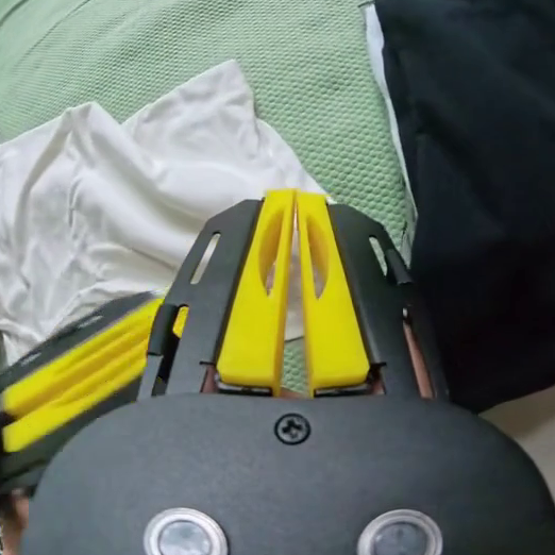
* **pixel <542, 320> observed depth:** 15.2 cm
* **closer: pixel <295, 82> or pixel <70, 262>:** pixel <295, 82>
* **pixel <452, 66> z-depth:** 14.0 cm
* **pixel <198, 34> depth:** 26.8 cm
